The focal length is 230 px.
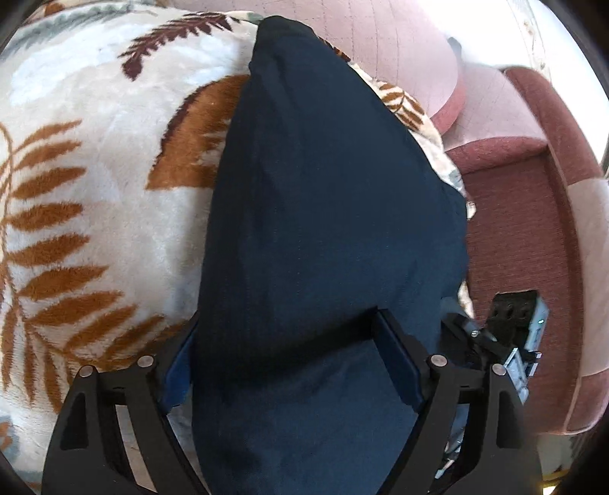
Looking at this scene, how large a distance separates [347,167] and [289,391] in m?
0.13

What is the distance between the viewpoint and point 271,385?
98 mm

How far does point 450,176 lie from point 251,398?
439 millimetres

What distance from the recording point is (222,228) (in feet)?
0.35

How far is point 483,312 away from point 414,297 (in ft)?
1.50

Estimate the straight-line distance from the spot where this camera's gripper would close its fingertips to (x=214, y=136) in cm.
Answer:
12.0

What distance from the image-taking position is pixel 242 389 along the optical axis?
0.306 feet

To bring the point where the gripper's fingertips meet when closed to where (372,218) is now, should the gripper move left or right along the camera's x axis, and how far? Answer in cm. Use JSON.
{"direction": "right", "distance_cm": 4.6}

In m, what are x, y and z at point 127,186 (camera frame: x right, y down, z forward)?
(-0.086, -0.033, 0.095)

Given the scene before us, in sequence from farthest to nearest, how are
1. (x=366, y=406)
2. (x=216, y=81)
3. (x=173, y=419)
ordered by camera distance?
(x=216, y=81) → (x=366, y=406) → (x=173, y=419)

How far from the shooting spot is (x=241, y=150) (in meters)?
0.11

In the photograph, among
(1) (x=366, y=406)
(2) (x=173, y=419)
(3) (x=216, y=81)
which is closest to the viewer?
(2) (x=173, y=419)

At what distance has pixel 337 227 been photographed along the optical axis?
121 mm

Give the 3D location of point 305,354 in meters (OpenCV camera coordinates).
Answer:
(0.005, 0.050, 0.105)

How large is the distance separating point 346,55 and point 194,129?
10.02 inches

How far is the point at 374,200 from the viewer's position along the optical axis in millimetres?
135

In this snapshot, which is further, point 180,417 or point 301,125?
point 301,125

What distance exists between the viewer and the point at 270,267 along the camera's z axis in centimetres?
10.4

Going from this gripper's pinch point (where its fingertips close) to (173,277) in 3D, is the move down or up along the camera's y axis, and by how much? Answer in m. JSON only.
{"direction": "up", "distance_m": 0.022}

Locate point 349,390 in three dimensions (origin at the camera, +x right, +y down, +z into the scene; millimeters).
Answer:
(31, 79, 113)

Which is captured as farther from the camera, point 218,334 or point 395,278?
point 395,278

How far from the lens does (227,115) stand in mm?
142

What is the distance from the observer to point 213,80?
14.2 centimetres

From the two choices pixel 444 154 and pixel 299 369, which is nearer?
pixel 299 369

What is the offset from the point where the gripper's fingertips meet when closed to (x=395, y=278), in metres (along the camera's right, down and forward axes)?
(0.061, -0.018, 0.001)

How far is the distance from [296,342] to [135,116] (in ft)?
0.52

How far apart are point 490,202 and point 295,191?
0.57 meters
